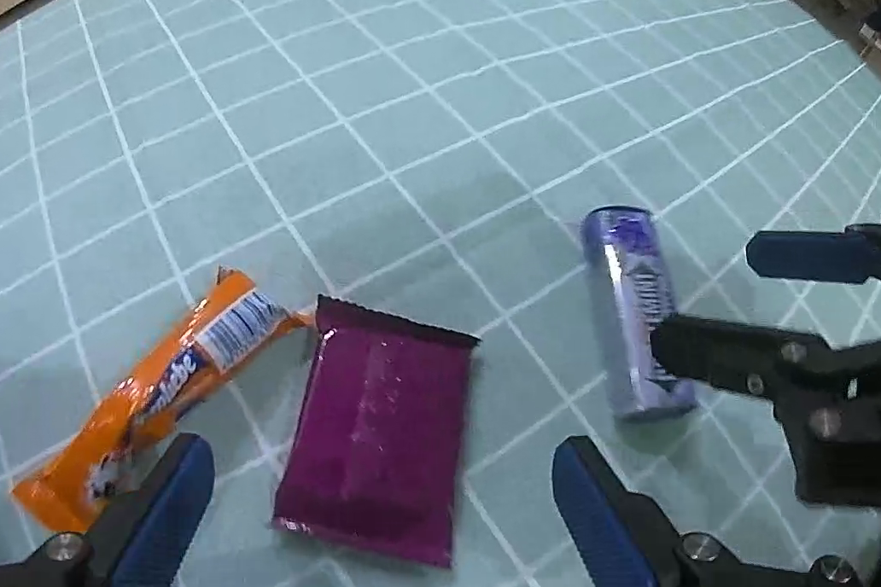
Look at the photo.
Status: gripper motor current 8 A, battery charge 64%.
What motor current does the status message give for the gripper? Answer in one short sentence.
The gripper motor current is 8 A.
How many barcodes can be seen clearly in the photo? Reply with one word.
One
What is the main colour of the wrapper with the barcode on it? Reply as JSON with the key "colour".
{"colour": "orange"}
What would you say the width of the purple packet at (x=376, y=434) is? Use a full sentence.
Width-wise, the purple packet at (x=376, y=434) comes in at 4.8 cm.
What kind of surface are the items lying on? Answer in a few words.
A pale green surface with white grid lines
